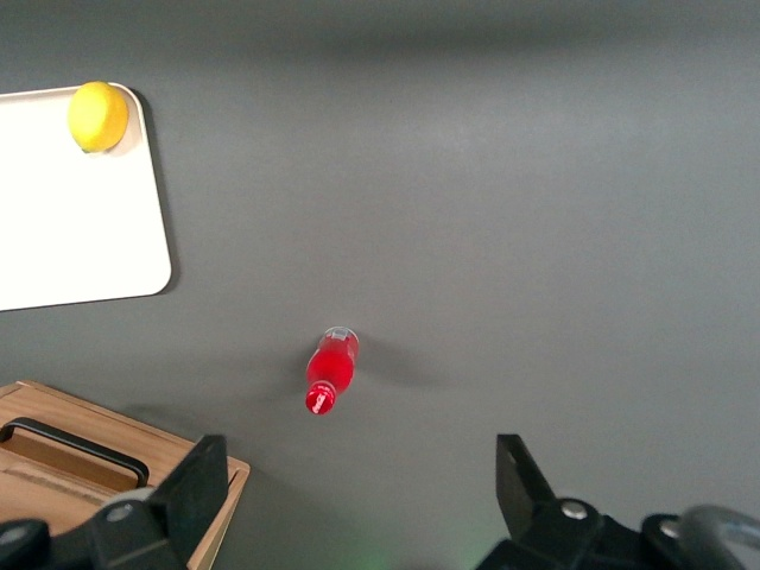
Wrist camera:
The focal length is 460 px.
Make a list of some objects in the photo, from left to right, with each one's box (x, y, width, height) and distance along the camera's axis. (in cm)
- white tray: [0, 83, 171, 227], 59.2 cm
- wooden box: [0, 381, 249, 189], 48.7 cm
- yellow lemon: [68, 81, 60, 71], 52.6 cm
- red bottle: [305, 327, 54, 87], 49.8 cm

